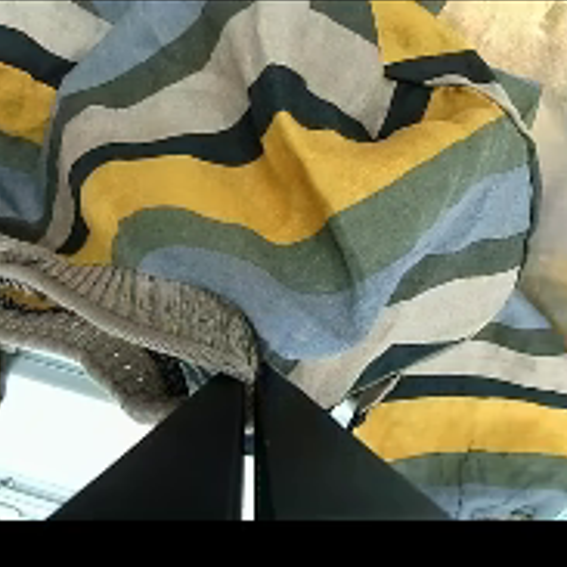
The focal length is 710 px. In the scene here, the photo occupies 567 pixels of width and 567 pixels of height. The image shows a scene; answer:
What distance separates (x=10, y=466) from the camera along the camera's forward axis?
0.434m

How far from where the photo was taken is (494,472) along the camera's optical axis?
374 millimetres

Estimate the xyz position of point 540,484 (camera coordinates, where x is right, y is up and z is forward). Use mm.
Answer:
(132, -104, 374)

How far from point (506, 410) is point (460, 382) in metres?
0.028

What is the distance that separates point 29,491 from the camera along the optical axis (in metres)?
0.441

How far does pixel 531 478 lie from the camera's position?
373mm

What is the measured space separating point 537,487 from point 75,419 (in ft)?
0.843

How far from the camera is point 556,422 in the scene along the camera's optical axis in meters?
0.365

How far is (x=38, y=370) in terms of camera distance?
399 millimetres

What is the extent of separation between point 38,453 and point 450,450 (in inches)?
9.58

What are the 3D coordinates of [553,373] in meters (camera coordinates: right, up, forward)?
(0.131, -0.044, 0.354)

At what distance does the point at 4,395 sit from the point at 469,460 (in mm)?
265

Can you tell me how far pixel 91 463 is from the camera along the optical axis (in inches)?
16.73

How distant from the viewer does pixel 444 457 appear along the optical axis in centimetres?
37.9

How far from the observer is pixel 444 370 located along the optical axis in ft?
1.183

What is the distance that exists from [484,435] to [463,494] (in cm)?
3.3

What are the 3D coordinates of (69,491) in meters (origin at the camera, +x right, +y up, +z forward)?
(-0.134, -0.130, 0.437)
